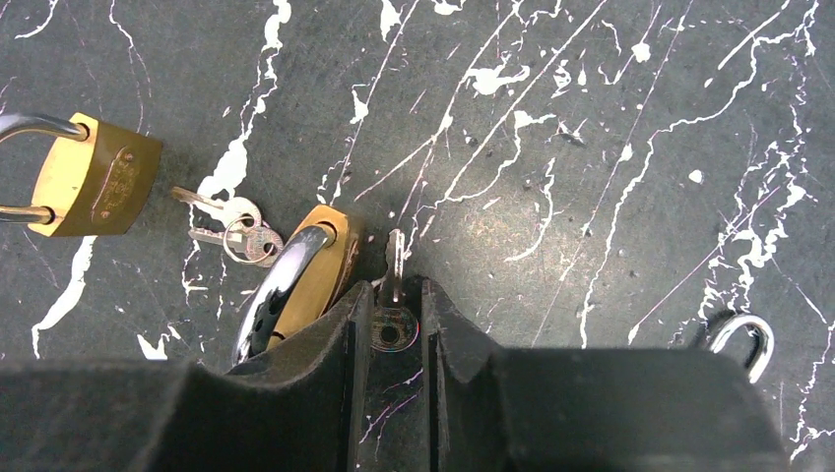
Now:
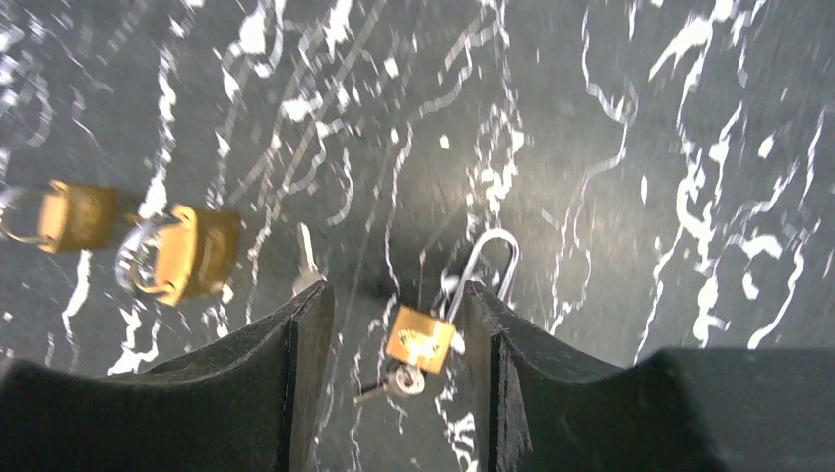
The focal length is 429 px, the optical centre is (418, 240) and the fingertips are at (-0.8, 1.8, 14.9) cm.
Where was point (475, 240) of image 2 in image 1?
[714, 321]
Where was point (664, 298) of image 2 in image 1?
out of view
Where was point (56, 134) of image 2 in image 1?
[66, 26]
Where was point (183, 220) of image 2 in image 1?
[326, 232]
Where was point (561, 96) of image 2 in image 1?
out of view
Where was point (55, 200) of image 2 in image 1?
[71, 147]
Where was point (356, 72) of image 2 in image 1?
[589, 46]
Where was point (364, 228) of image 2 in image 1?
[557, 276]
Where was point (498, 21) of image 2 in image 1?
[804, 15]
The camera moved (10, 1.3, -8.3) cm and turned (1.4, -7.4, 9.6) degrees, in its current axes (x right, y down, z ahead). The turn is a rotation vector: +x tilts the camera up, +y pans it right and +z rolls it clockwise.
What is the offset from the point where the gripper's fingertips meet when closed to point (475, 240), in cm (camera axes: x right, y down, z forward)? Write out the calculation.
In image 1: (714, 321)
Lens distortion: small
Corrected for the turn = (714, 321) rotated by (-1.4, 7.4, -9.6) degrees = (817, 280)
Parallax in x = 817 - 475 = 342 px
Pixels from centre = 817 - 418 = 399 px
Depth = (focal length · move right - pixels from centre · move ahead) / parallax = (429 · 10 - 399 · (-8.3)) / 342 = (4290 - (-3311.7)) / 342 = 7601.7 / 342 = 22.2 cm
Right of the camera = (x - centre x) · depth / focal length = (475 - 418) · 22.2 / 429 = 2.9 cm
Down from the camera = (y - centre y) · depth / focal length = (240 - 240) · 22.2 / 429 = 0.0 cm
From the fingertips = (right, down, depth) - fingertips = (2.9, 0.0, 22.2) - (-0.8, 1.8, 14.9) = (3.7, -1.8, 7.3) cm
If I closed now, would that point be between the fingertips? no
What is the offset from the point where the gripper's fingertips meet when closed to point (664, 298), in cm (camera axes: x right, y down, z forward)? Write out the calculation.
In image 1: out of view, so can't triangulate
Depth by eye ≈ 21.2 cm
Right of the camera = (x - centre x) · depth / focal length = (664 - 418) · 21.2 / 429 = 12.2 cm
Down from the camera = (y - centre y) · depth / focal length = (298 - 240) · 21.2 / 429 = 2.9 cm
From the fingertips = (right, down, depth) - fingertips = (12.2, 2.9, 21.2) - (-0.8, 1.8, 14.9) = (13.0, 1.1, 6.3) cm
If I closed now, would that point be between the fingertips? no
